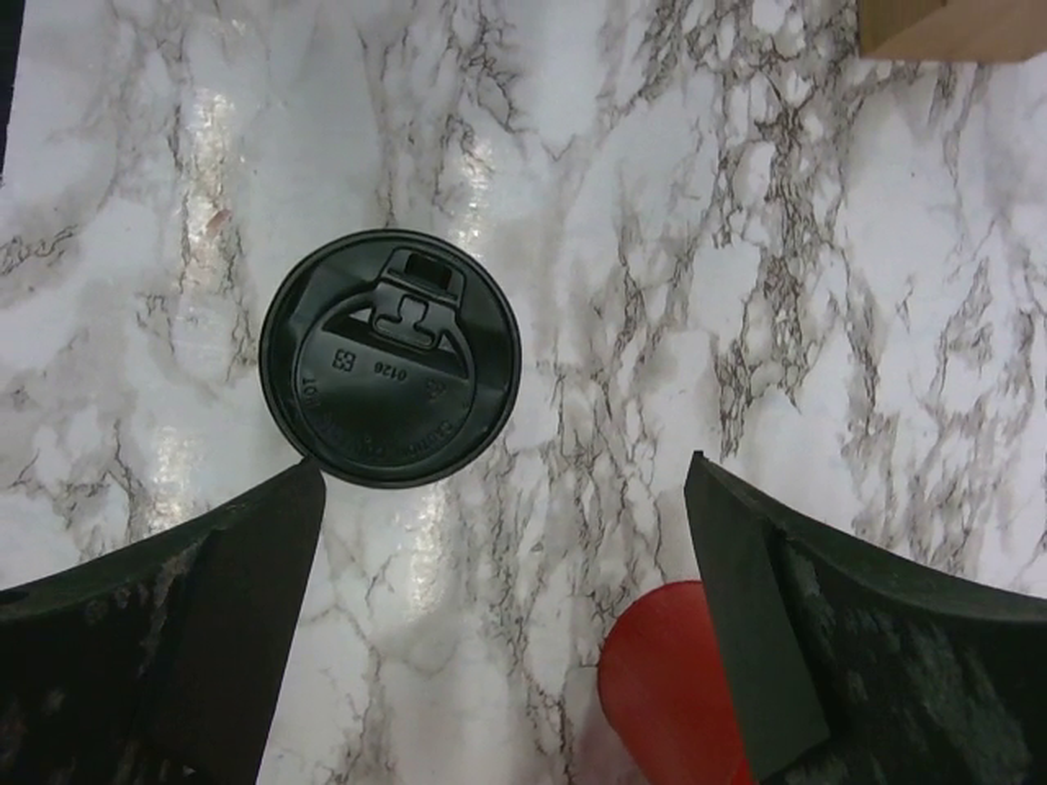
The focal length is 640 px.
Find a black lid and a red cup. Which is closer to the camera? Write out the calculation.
Black lid: pixel (390, 358), depth ≈ 21.3 cm
Red cup: pixel (663, 679), depth ≈ 30.7 cm
Compare the depths: 21.3 < 30.7
Closer: black lid
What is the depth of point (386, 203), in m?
0.323
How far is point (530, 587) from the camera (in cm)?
35.1
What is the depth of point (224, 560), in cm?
10.2
